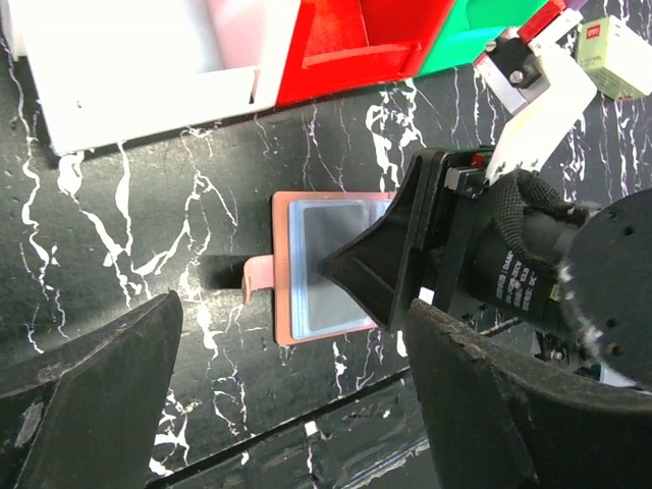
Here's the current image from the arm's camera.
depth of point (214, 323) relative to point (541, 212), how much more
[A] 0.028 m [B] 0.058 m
B
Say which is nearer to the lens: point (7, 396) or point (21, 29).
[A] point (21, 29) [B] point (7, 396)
B
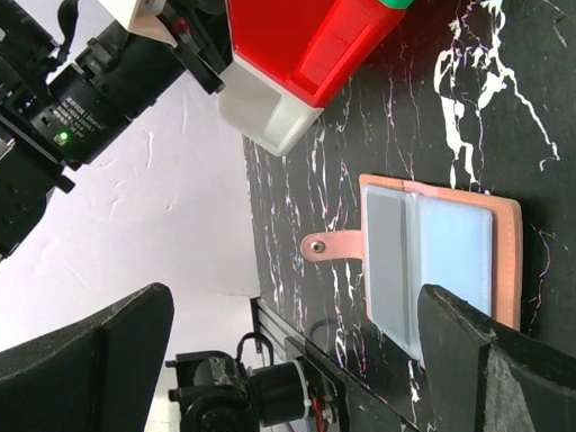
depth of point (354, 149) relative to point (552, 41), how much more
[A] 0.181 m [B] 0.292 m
A
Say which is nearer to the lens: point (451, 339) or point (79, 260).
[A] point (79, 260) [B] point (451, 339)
B
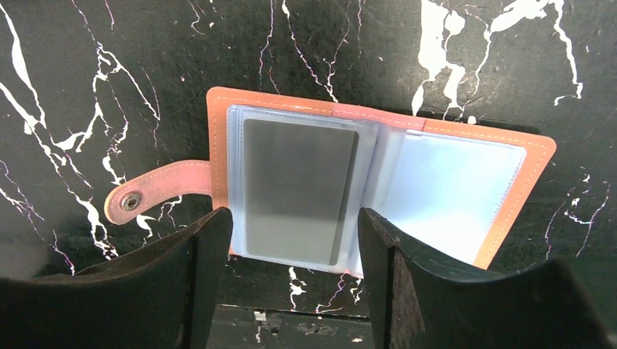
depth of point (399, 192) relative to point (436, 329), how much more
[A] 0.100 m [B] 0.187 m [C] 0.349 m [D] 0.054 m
A
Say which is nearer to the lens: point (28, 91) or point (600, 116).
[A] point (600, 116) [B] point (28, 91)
A
